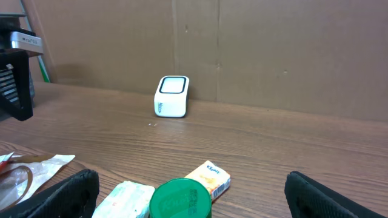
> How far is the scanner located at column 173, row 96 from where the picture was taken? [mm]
About 541 millimeters from the camera.
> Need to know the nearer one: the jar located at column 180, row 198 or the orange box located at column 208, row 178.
That's the jar.
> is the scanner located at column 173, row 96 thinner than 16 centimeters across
Yes.
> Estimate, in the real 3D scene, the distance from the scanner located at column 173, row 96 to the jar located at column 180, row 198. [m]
Approximately 0.360 meters.
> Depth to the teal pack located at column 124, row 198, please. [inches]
About 11.0 inches from the camera.
